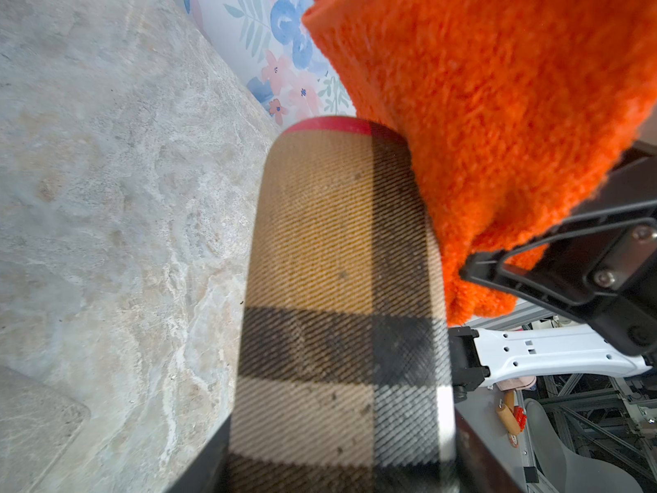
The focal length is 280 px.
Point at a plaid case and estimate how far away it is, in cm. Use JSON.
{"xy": [344, 420], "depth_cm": 6.1}
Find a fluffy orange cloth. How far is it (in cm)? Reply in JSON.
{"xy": [519, 89], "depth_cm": 6.1}
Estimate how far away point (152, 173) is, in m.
0.326
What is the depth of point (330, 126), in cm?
8.3
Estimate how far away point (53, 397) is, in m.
0.179
